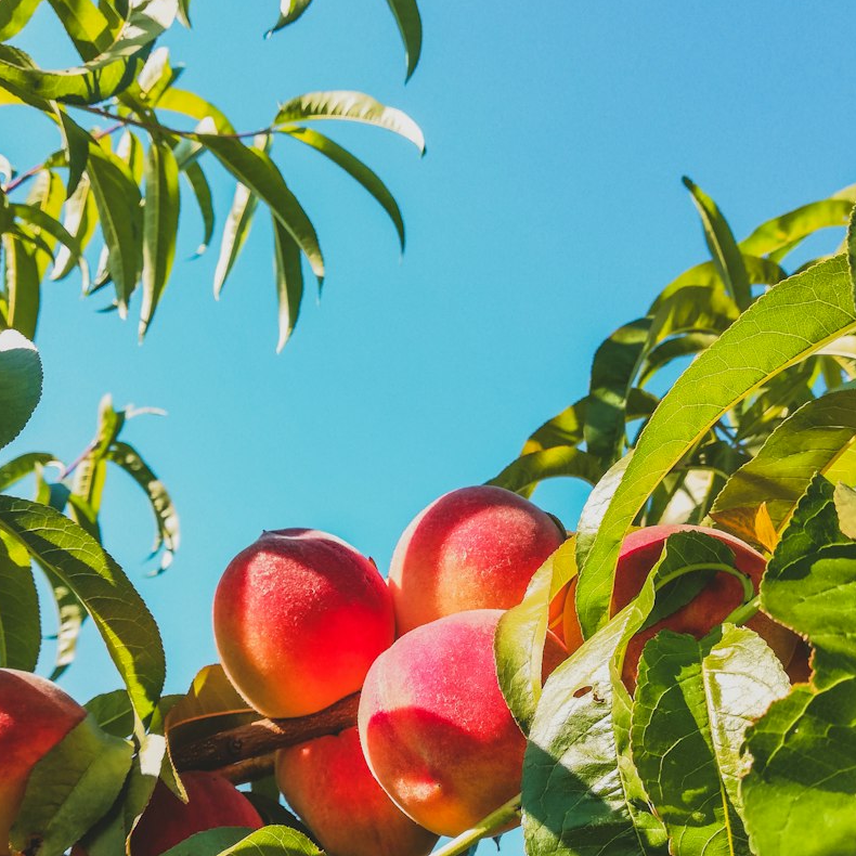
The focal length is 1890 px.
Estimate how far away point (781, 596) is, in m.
0.454
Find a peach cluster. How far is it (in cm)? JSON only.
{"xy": [393, 666], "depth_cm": 62.9}
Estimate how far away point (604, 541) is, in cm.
53.6
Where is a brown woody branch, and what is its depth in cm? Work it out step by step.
Pixel: (251, 739)
Opposite edges: (171, 755), (355, 717)
Span in the image = sqrt((355 - 171)^2 + (755 - 717)^2) = 188 px
Real span: about 7.0 cm
Distance = focal length * real span / span in the image = 1890 * 7.0 / 188 = 70.4 cm
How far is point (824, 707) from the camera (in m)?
0.427
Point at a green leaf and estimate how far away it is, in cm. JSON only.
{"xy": [711, 827], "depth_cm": 48.0}
